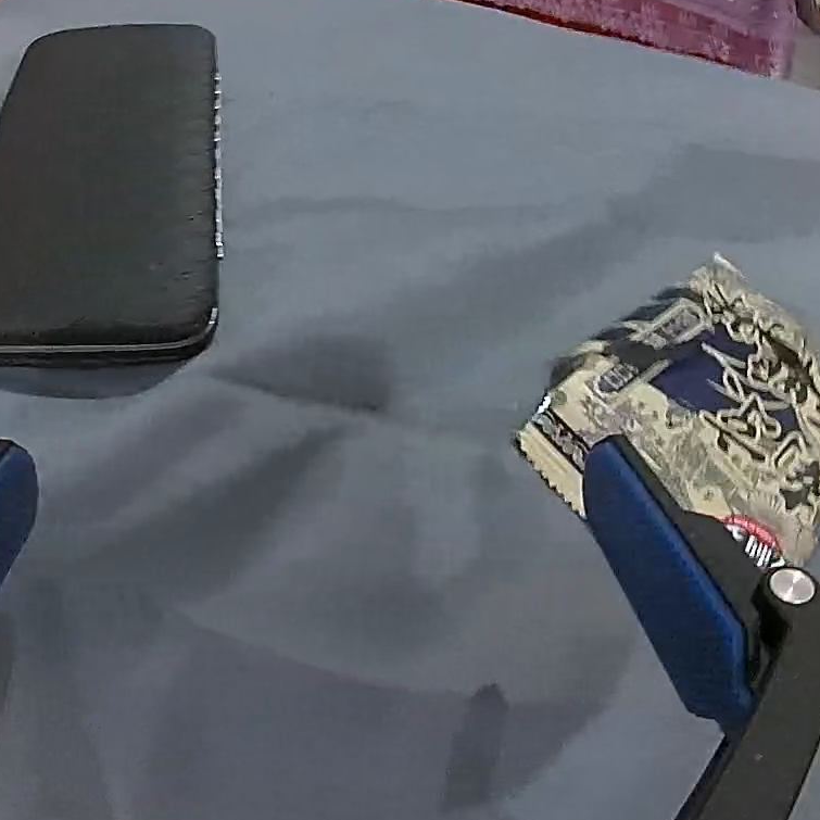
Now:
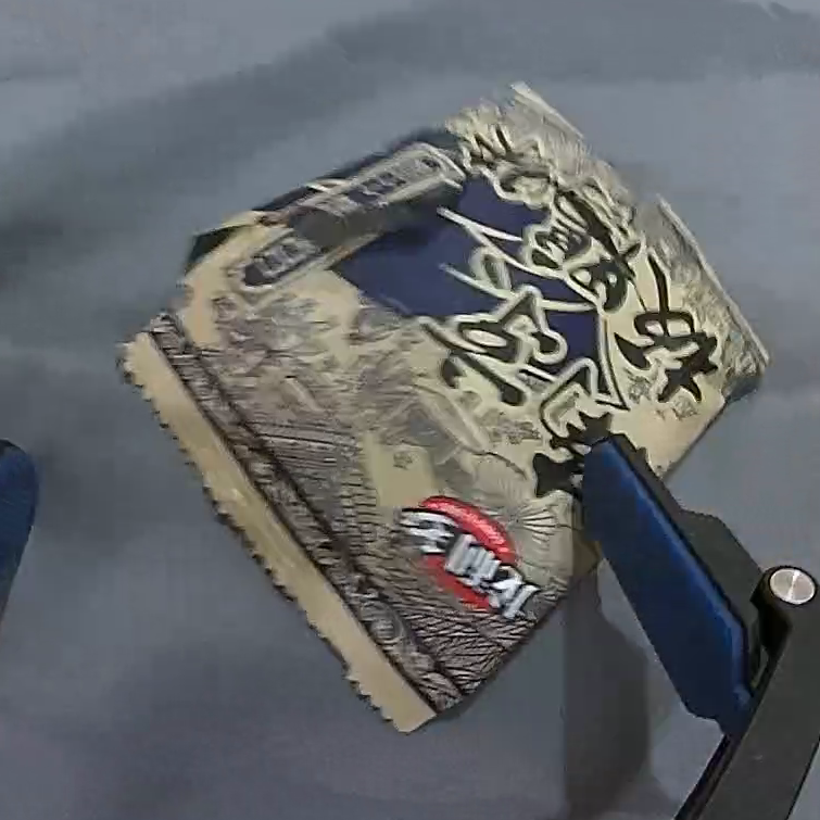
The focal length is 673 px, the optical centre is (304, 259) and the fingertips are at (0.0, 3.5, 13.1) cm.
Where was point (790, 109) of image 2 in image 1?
out of view
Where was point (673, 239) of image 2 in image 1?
out of view
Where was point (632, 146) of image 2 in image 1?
[785, 290]
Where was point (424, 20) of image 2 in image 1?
[641, 195]
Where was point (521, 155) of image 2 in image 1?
[733, 306]
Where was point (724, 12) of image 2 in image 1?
out of view
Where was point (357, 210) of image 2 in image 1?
[666, 344]
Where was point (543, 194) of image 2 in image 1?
[753, 335]
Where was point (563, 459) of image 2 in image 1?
[798, 488]
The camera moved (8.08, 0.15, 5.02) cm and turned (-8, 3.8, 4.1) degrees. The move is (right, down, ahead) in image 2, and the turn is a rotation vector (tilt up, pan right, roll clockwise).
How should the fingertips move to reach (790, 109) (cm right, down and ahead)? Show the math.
Match in image 1: out of view, so can't triangulate
Depth ≈ 19.6 cm
Right of the camera ≈ 17.9 cm
Down from the camera ≈ -5.5 cm
From the fingertips = (right, down, depth) − fingertips = (17.9, -5.5, 19.6) − (0.0, 3.5, 13.1) = (17.9, -9.0, 6.5) cm
Is that point where the fingertips would close? no
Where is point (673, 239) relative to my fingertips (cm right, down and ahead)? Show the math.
Match in image 1: out of view, so can't triangulate
Depth ≈ 13.7 cm
Right of the camera ≈ 8.4 cm
Down from the camera ≈ -0.4 cm
From the fingertips = (right, down, depth) − fingertips = (8.4, -0.4, 13.7) − (0.0, 3.5, 13.1) = (8.4, -3.9, 0.6) cm
Is that point where the fingertips would close? no
